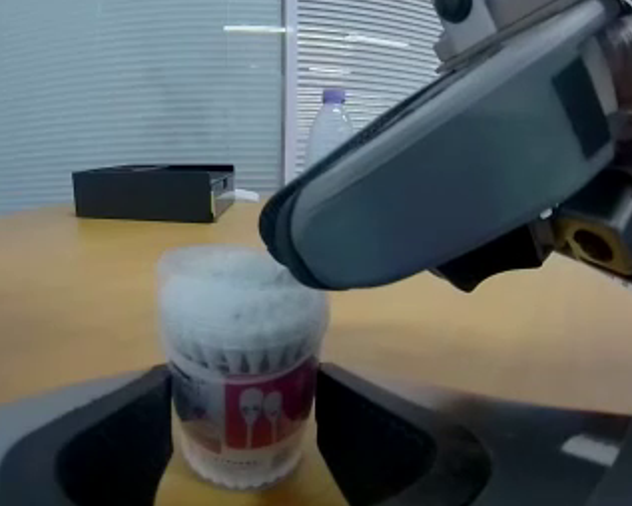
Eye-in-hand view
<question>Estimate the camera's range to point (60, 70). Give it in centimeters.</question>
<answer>54.8</answer>
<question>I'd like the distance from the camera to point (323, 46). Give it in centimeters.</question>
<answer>77.4</answer>
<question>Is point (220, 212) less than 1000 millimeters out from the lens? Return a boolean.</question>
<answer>True</answer>
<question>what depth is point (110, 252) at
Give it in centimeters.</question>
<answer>29.7</answer>
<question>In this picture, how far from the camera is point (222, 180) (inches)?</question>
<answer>19.9</answer>
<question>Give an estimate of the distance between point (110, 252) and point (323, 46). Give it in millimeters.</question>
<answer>820</answer>
